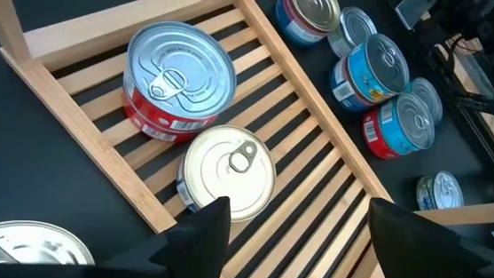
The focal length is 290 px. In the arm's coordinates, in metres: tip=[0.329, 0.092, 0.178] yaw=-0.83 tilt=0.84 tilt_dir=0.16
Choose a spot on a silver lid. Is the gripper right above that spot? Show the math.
Silver lid: pixel (179, 80)
Where the gripper would land: (179, 238)
Offset right in the image ~ -0.029 m
Offset up in the image ~ 0.118 m
Image right, in the arm's axes = (cos(yaw), sin(yaw)) = (cos(-0.83), sin(-0.83)) = (0.675, -0.738)
Image up, in the arm's axes = (-sin(yaw), cos(yaw)) = (0.738, 0.675)
Move = offset right * image right + offset up * image up = -0.029 * (0.675, -0.738) + 0.118 * (0.738, 0.675) = (0.068, 0.101) m
New position = tip + move = (0.329, 0.092) + (0.068, 0.101) = (0.397, 0.193) m
Distance to move = sqrt(0.068**2 + 0.101**2) = 0.122 m
Lined up (within 0.02 m)? 0.122 >= 0.02, so no
